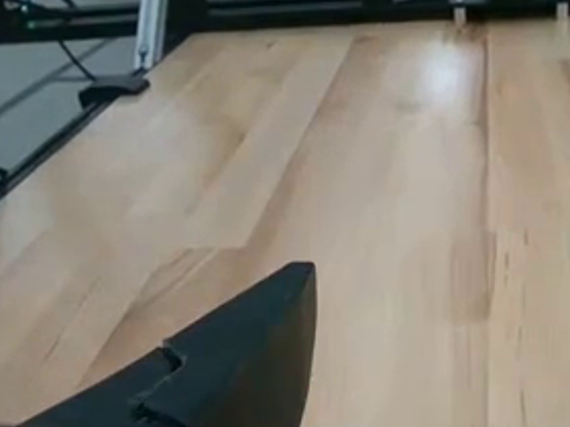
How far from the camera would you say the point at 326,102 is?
0.548 m

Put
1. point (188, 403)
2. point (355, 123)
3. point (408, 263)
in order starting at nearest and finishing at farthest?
1. point (188, 403)
2. point (408, 263)
3. point (355, 123)

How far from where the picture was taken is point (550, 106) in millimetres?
474

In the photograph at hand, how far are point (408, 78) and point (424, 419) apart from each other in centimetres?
36.4

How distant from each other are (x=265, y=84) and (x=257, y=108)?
0.166 ft

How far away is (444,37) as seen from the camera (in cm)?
63.5

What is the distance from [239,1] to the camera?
78.2 cm

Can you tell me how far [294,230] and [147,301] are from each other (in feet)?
0.294

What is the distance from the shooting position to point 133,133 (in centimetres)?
55.8

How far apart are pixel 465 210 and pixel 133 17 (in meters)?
0.544

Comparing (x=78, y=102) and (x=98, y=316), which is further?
(x=78, y=102)

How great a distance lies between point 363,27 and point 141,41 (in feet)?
0.752

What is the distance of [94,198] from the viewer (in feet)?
1.559

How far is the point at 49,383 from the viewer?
329 millimetres

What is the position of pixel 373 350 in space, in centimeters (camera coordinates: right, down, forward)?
(4.1, 6.3, 30.2)

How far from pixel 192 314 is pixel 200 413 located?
292 mm

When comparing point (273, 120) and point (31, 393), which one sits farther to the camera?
point (273, 120)

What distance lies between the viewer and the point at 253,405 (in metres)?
0.076

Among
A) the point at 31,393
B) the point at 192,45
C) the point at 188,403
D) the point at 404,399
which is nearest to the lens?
the point at 188,403

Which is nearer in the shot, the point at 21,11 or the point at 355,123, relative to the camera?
the point at 355,123

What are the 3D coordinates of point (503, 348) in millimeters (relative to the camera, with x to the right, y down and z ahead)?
(98, 61, 286)

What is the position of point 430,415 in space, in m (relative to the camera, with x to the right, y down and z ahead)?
(0.060, 0.082, 0.266)

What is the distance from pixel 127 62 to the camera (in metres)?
0.724
